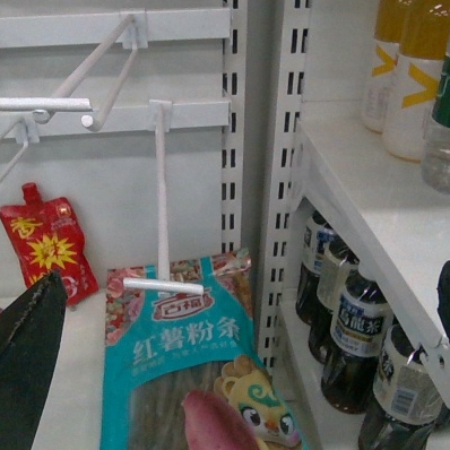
Q1. In the wrist camera image, what side-to-side and up-down translation aligns the tool tip with the teal snack bag at pixel (185, 360)?
1: 1.2 inches left and 13.1 inches up
2: 1.2 inches left and 13.1 inches down
3: 1.2 inches right and 13.1 inches down
4: 1.2 inches right and 13.1 inches up
A1. 2

Q2. What distance is the teal snack bag at pixel (185, 360) from the camera at?
1: 19.0 inches
2: 70.2 inches
3: 36.6 inches
A2. 1

